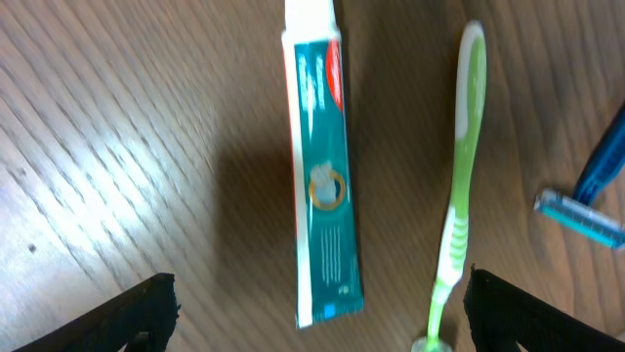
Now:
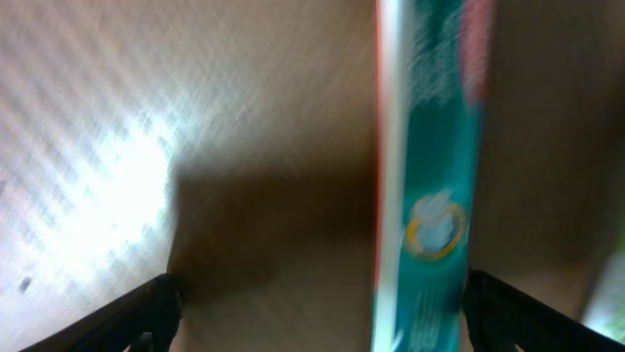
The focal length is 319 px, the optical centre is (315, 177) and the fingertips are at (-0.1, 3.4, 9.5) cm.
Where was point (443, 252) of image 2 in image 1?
[334, 205]
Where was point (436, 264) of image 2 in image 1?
[331, 213]
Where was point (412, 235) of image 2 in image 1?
[312, 193]
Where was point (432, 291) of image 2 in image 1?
[330, 233]
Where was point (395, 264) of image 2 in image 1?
[304, 215]
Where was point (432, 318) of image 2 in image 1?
[333, 254]
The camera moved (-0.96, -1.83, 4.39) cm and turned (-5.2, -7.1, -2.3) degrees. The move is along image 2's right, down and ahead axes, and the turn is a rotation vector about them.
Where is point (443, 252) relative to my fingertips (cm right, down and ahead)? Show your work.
Match in image 1: (334, 205)
Lens distortion: small
Corrected for the turn = (334, 205) rotated by (5.2, 7.1, 2.3) degrees = (373, 178)
Disparity in y = 178 - 252 = -74 px
Pixels from centre = 178 - 177 = 1 px
Depth = (focal length * move down - pixels from centre * move ahead) / disparity = (319 * (-1.83) - 1 * 4.39) / (-74) = (-583.77 - 4.39) / (-74) = -588.16 / (-74) = 7.9 cm
Right of the camera = (x - centre x) * depth / focal length = (443 - 315) * 7.9 / 319 = 3.2 cm
Down from the camera = (y - centre y) * depth / focal length = (252 - 177) * 7.9 / 319 = 1.9 cm
Offset = (right, down, depth) - fingertips = (3.2, 1.9, 7.9) - (-0.1, 3.4, 9.5) = (3.3, -1.5, -1.6) cm
Would the fingertips close on that exact spot? no
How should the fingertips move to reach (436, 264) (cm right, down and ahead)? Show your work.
Match in image 1: (331, 213)
Lens distortion: small
Corrected for the turn = (331, 213) rotated by (5.2, 7.1, 2.3) degrees = (370, 186)
Disparity in y = 186 - 264 = -78 px
Pixels from centre = 186 - 177 = 9 px
Depth = (focal length * move down - pixels from centre * move ahead) / disparity = (319 * (-1.83) - 9 * 4.39) / (-78) = (-583.77 - 39.51) / (-78) = -623.28 / (-78) = 8.0 cm
Right of the camera = (x - centre x) * depth / focal length = (436 - 315) * 8.0 / 319 = 3.0 cm
Down from the camera = (y - centre y) * depth / focal length = (264 - 177) * 8.0 / 319 = 2.2 cm
Offset = (right, down, depth) - fingertips = (3.0, 2.2, 8.0) - (-0.1, 3.4, 9.5) = (3.1, -1.2, -1.5) cm
Would the fingertips close on that exact spot? maybe
